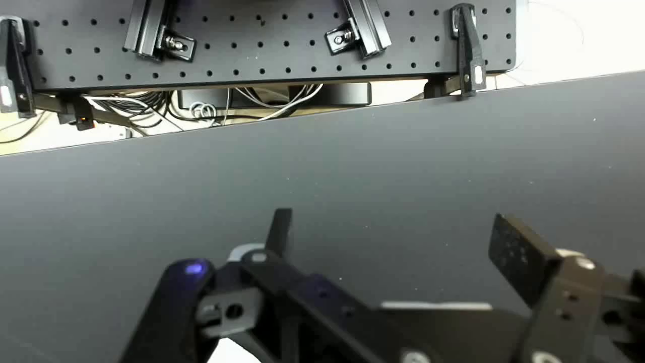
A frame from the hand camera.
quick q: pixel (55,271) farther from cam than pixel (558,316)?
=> yes
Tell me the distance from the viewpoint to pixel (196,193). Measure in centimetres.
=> The distance from the camera to pixel (196,193) is 44.6 cm.
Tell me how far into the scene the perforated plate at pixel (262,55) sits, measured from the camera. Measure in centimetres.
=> The picture puts the perforated plate at pixel (262,55) at a depth of 44.0 cm.
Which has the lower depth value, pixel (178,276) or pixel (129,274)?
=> Of pixel (178,276) and pixel (129,274), the camera is closer to pixel (178,276).
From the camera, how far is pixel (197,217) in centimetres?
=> The range from the camera to pixel (197,217) is 44.9 cm.
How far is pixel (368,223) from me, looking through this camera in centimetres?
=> The depth of pixel (368,223) is 46.9 cm.
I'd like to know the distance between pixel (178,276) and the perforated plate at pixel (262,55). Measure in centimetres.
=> The straight-line distance between pixel (178,276) and the perforated plate at pixel (262,55) is 38.3 cm.
